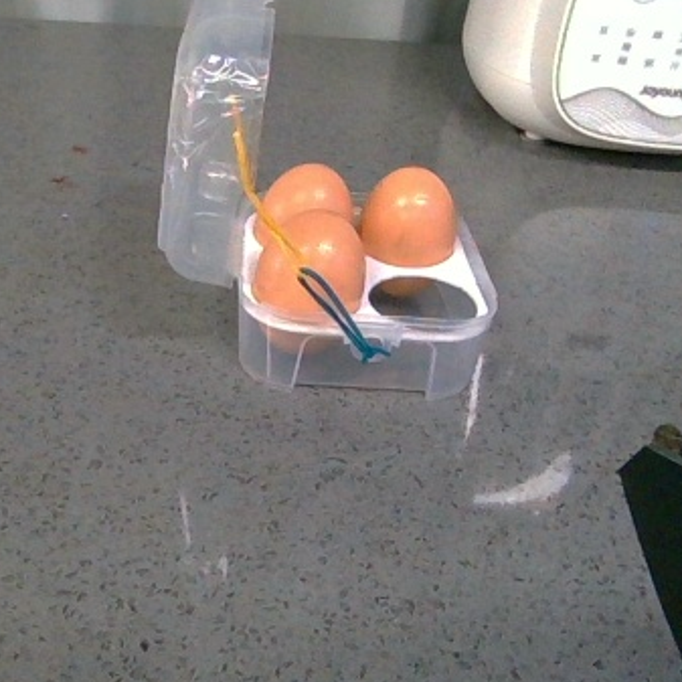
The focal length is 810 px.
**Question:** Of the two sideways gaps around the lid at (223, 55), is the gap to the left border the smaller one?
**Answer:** Yes.

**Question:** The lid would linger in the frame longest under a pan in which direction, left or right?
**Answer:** Left.

